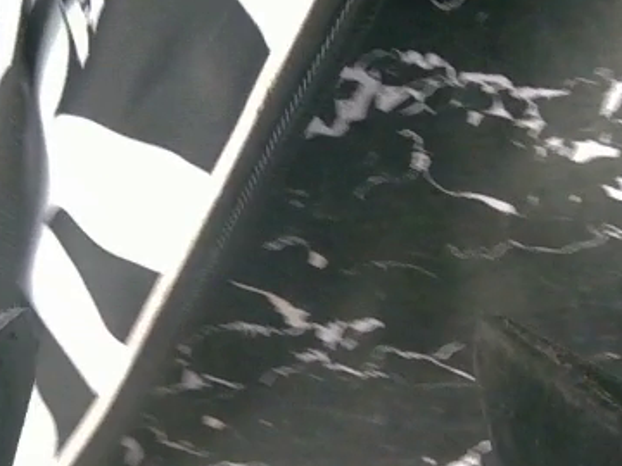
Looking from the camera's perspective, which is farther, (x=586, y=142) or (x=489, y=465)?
(x=489, y=465)

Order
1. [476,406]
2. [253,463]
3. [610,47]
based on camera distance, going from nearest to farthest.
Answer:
[610,47]
[476,406]
[253,463]

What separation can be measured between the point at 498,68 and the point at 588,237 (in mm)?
69

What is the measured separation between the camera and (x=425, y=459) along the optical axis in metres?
0.302

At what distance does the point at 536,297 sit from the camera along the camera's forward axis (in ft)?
0.925

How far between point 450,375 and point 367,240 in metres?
0.062

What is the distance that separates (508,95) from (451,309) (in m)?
0.083

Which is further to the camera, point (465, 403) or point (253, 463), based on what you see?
point (253, 463)

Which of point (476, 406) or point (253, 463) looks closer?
point (476, 406)

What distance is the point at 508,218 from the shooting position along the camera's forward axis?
283 mm

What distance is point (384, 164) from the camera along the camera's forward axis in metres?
0.296

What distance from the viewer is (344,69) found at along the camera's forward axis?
0.298m

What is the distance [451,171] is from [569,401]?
188 mm

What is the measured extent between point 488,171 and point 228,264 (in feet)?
0.376

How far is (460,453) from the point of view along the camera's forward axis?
0.975 feet

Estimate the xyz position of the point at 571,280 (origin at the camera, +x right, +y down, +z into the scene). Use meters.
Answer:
(0.094, 0.017, 0.277)

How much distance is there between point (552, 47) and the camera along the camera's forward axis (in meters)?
0.272

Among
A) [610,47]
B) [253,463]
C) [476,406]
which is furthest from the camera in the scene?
[253,463]

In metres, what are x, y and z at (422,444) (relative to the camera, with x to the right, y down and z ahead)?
(0.044, 0.085, 0.302)

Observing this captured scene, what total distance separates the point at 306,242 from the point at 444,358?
7.2 cm

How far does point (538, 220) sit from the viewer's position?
0.917 feet

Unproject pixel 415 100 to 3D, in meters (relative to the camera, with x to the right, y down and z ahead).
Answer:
(0.039, -0.050, 0.289)

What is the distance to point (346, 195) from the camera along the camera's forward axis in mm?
302
